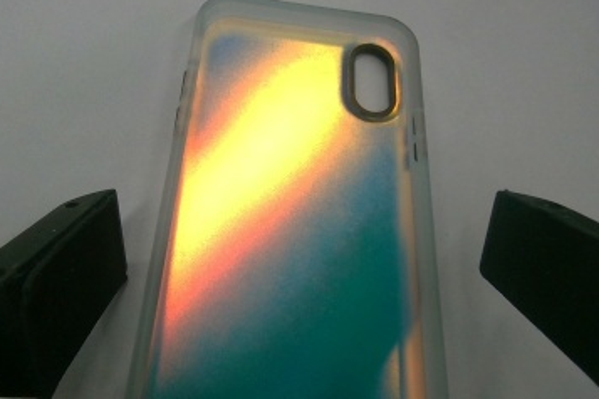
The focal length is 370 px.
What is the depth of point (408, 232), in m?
0.109
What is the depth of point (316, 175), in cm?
11.2
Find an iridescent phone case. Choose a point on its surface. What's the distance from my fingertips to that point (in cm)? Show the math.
Where the fingertips would meet: at (295, 204), depth ≈ 11.2 cm
Iridescent phone case: at (291, 305), depth ≈ 9.7 cm
Ahead = object depth − fingertip depth = 9.7 − 11.2 = -1.5 cm
Right of the fingertips ≈ -0.2 cm
Down from the fingertips ≈ 2.7 cm
Distance = √(ahead² + right² + down²) = √((-1.5)² + (-0.2)² + 2.7²) = 3.1 cm
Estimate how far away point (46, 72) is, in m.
0.113
